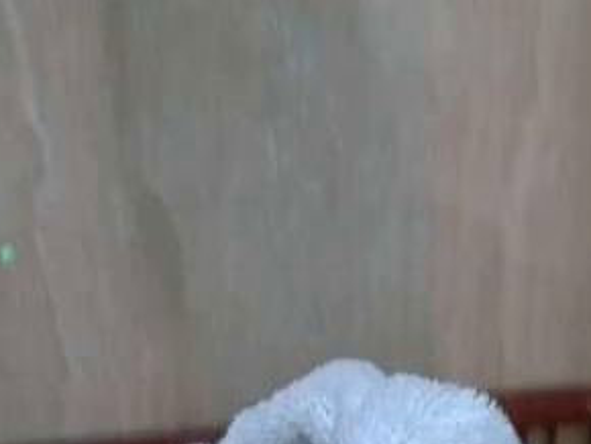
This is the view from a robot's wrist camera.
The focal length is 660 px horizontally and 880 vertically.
Camera-to-point at column 78, row 210 range in metres?
Answer: Roughly 0.29 m
How far are the point at column 60, row 182 and the point at column 90, row 223 from each other in metres?
Answer: Roughly 0.02 m
depth of the point at column 249, row 261
Answer in metres.
Answer: Roughly 0.30 m
